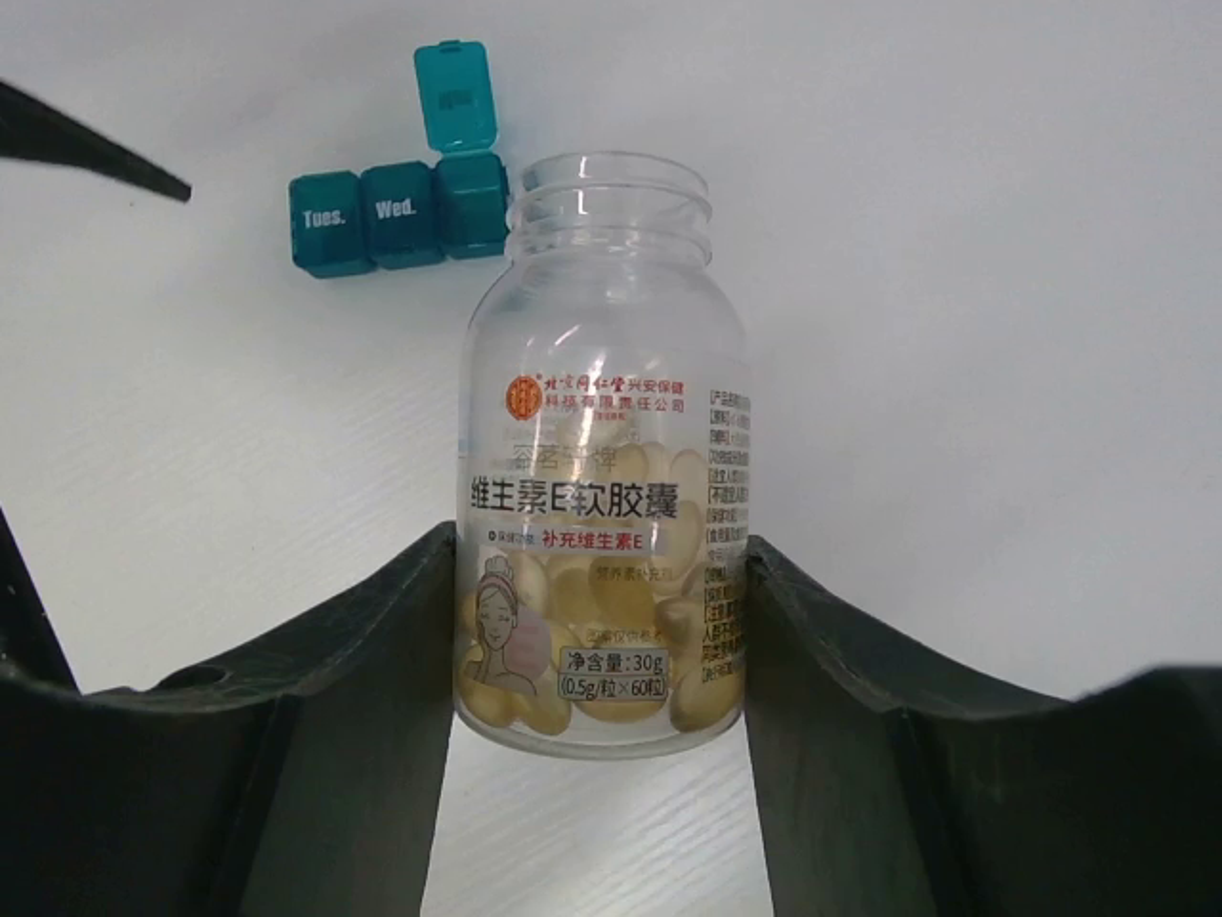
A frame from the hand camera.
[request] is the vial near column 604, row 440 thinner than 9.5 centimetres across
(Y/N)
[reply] Y
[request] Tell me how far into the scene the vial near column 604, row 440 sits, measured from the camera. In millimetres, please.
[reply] Estimated at 108 millimetres.
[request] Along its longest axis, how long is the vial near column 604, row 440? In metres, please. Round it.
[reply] I'd put the vial near column 604, row 440 at 0.09 metres.
